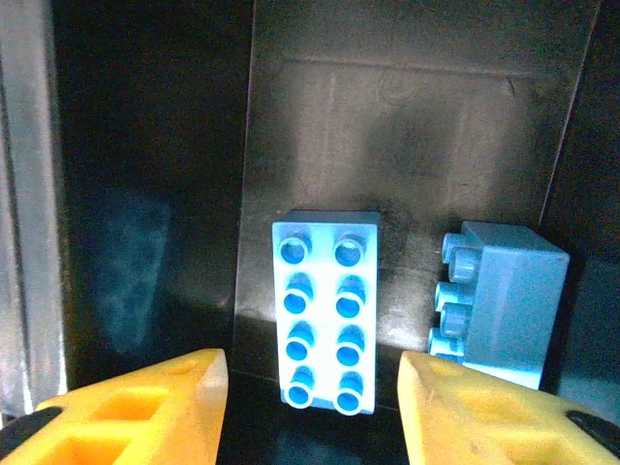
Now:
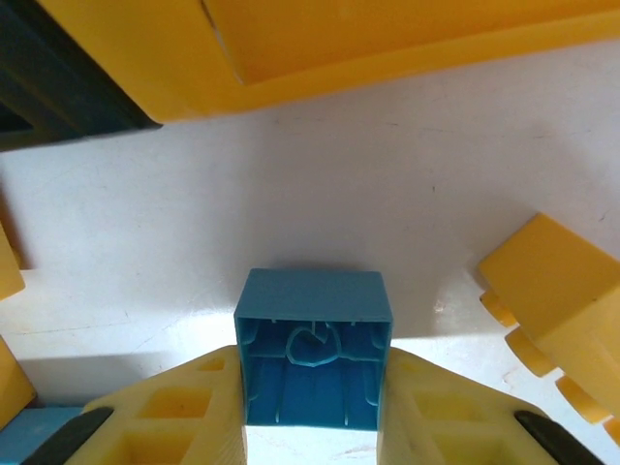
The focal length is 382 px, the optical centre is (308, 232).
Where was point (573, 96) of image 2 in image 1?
out of view
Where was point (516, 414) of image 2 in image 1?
on the gripper
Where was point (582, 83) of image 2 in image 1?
out of view
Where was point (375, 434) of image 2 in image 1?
on the gripper
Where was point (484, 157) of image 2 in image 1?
out of view
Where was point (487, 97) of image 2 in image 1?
out of view
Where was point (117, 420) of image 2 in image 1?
on the gripper
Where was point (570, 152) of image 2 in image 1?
out of view
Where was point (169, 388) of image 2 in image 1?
on the gripper
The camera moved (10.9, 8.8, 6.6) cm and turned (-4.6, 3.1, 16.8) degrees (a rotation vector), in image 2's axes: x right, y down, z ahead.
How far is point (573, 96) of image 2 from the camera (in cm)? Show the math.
In image 1: out of view, so can't triangulate
Estimated depth ≈ 7.9 cm
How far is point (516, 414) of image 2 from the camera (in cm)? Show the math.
In image 1: it moves with the camera, so can't triangulate
Estimated depth ≈ 6.3 cm
